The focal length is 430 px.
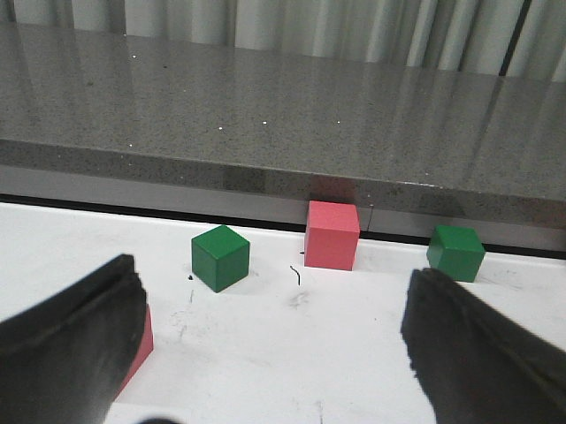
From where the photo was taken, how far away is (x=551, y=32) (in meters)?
1.043

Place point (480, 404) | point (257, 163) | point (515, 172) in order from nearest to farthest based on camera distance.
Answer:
point (480, 404)
point (257, 163)
point (515, 172)

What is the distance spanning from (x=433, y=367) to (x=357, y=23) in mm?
1080

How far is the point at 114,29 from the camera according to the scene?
112.1 cm

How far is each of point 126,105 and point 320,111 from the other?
1.037 feet

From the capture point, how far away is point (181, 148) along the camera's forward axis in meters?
0.573

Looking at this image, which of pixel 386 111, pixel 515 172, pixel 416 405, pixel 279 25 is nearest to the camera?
pixel 416 405

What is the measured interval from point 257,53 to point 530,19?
0.639 m

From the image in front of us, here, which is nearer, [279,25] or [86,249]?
[86,249]

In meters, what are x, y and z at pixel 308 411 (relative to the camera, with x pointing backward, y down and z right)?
(-0.374, 0.188, 0.021)

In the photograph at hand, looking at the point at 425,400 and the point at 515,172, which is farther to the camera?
the point at 515,172

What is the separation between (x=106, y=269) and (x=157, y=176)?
48.9cm

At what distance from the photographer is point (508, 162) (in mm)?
630

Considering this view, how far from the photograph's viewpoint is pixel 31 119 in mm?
606

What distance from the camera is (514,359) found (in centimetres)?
7.3

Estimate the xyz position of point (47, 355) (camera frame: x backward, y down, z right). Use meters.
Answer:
(-0.072, 0.027, -0.039)

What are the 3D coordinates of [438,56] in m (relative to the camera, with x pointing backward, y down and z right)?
(-1.098, -0.341, 0.388)

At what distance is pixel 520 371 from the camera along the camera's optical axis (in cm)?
7.1

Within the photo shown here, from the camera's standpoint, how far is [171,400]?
37.1 centimetres

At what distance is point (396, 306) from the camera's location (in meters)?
0.492

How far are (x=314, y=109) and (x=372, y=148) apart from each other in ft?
0.533

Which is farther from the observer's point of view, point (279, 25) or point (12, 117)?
point (279, 25)

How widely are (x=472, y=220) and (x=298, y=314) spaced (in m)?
0.271
